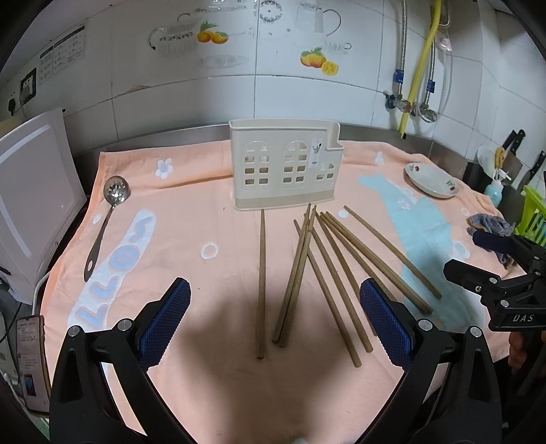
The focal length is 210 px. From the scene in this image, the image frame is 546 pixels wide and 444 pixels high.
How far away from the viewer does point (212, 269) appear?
10.01 inches

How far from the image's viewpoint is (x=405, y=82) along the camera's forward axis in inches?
16.85

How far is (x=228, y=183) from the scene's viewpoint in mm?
427

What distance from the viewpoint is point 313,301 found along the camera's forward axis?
0.23 metres

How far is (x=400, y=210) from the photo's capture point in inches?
15.25

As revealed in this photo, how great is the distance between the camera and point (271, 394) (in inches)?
5.55

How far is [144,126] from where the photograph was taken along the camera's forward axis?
368 millimetres

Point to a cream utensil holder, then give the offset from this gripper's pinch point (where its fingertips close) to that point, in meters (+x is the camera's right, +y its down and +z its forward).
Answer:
[285,164], offset (0.016, -0.123, 0.189)

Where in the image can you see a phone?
[29,355]

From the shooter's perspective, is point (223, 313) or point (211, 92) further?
point (211, 92)

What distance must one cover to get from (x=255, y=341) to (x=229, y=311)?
4.4 centimetres

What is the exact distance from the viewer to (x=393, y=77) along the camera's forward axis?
0.42m

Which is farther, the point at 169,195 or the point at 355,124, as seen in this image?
the point at 355,124

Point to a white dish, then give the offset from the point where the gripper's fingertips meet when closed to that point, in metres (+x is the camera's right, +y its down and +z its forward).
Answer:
(432, 179), offset (0.480, -0.160, 0.373)

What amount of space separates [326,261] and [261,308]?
108 millimetres

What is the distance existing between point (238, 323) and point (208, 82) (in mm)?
438

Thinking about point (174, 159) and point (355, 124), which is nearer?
point (174, 159)

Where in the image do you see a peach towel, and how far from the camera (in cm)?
(191,219), 33.1 cm

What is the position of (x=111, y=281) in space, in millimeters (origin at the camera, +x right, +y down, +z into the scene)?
(-227, 84, 217)

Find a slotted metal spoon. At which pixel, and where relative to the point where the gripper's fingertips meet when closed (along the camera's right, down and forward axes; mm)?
[117, 190], offset (-335, -100, 221)

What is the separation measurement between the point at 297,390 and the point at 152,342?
151 mm

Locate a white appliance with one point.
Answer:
(31, 191)

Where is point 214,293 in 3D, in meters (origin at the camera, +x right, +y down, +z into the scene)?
(-0.071, 0.084, 0.226)
